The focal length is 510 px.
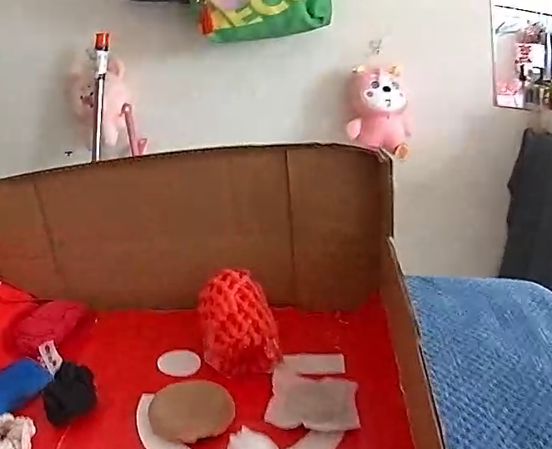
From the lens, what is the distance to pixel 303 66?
4.358 feet

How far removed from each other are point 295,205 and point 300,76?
40.11 inches

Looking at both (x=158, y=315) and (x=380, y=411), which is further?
(x=158, y=315)

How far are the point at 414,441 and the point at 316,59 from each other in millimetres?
1213

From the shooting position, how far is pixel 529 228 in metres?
1.274

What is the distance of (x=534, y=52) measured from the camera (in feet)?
4.155

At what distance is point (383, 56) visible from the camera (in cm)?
130.7

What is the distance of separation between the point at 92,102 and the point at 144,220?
1009 millimetres

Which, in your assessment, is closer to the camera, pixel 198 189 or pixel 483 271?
pixel 198 189

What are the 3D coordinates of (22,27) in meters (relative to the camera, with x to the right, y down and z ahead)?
(-0.696, -0.627, 1.301)

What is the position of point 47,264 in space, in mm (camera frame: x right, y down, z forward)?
(-203, 30, 426)

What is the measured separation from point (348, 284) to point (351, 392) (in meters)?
0.116

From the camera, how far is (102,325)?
1.358 ft

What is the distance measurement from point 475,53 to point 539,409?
3.984 feet

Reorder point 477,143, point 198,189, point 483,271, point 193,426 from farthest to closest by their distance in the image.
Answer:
point 483,271 > point 477,143 > point 198,189 > point 193,426

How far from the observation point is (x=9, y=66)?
1.341m

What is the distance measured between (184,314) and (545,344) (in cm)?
30.8

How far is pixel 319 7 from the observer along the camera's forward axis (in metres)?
1.180

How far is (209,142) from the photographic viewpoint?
1405 mm

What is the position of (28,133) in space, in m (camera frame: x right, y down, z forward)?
(-0.725, -0.310, 1.415)

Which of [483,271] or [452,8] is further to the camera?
[483,271]

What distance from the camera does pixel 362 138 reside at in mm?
1312

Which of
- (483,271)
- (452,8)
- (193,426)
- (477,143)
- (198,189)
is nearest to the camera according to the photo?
(193,426)
